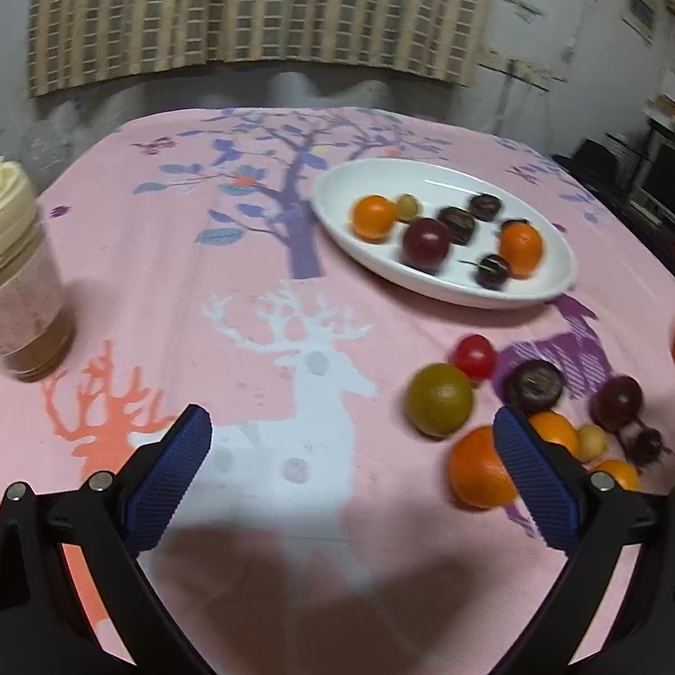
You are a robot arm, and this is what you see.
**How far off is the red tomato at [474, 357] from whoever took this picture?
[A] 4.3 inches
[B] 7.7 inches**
B

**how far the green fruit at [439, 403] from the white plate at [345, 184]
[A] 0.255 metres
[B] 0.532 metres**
A

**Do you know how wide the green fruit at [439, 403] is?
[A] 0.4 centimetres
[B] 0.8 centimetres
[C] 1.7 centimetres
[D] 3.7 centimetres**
D

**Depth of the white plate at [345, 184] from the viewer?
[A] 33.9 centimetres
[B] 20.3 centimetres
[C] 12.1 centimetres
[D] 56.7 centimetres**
A

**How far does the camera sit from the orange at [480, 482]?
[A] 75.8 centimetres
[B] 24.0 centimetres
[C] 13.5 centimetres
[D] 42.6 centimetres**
C

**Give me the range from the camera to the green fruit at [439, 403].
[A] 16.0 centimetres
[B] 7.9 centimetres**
A

